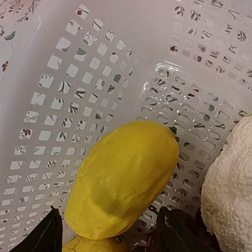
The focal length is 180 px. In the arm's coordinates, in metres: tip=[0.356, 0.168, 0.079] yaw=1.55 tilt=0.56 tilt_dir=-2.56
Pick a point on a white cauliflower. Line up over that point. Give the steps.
White cauliflower: at (242, 178)
Going straight down, the gripper lands at: (115, 207)
Error right in the image ≈ 0.075 m
Error up in the image ≈ 0.023 m
Image right, in the arm's axes = (cos(yaw), sin(yaw)) = (cos(1.55), sin(1.55)) = (0.021, 1.000)
Image up, in the arm's axes = (-sin(yaw), cos(yaw)) = (-1.000, 0.021)
Move = error right × image right + error up × image up = 0.075 × (0.021, 1.000) + 0.023 × (-1.000, 0.021) = (-0.021, 0.075) m
New position = tip + move = (0.356, 0.168) + (-0.021, 0.075) = (0.335, 0.243) m
Length of the move = √((-0.021)² + 0.075²) = 0.078 m
Lined up before the move (within 0.02 m)? 0.078 ≥ 0.02, so no
